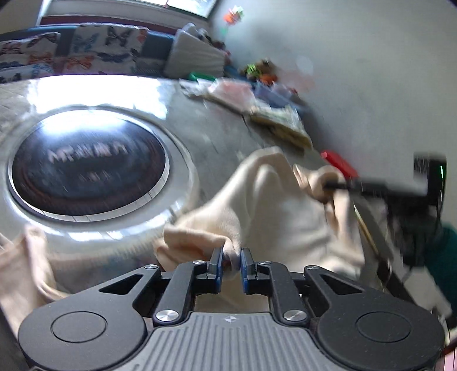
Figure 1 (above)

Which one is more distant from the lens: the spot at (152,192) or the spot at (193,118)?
The spot at (193,118).
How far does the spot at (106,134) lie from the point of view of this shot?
28.2 cm.
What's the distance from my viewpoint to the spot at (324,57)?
148.1 cm.
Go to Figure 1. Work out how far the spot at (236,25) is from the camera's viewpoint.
204.0 cm.
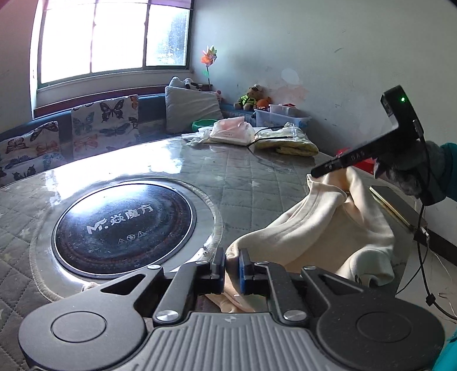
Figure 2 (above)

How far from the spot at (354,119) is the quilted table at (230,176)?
146.3 cm.
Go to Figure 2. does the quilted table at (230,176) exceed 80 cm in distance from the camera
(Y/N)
N.
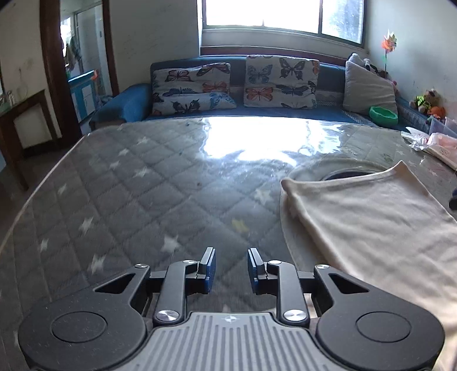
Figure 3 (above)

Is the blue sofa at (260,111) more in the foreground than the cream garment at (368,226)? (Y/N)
N.
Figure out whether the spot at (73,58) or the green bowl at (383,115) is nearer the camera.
The green bowl at (383,115).
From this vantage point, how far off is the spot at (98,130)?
50.7 cm.
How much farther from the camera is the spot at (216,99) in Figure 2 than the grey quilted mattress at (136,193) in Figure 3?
186.9 cm.
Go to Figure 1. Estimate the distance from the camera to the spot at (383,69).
115.6 cm.
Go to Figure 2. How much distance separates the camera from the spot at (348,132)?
150.0 cm.
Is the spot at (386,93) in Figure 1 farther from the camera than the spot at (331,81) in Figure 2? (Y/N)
N.
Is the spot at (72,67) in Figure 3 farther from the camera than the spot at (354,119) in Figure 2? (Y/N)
Y.
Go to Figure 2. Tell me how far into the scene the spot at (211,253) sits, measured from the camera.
24.7 cm.
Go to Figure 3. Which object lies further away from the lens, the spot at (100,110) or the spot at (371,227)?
The spot at (100,110).
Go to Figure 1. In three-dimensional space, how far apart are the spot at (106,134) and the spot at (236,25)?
252.4 cm.
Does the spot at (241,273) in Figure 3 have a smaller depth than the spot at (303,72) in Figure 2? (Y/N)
Y.
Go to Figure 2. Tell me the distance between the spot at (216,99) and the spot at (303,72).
92.8 cm.
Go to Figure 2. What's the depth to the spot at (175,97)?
189.6 cm.
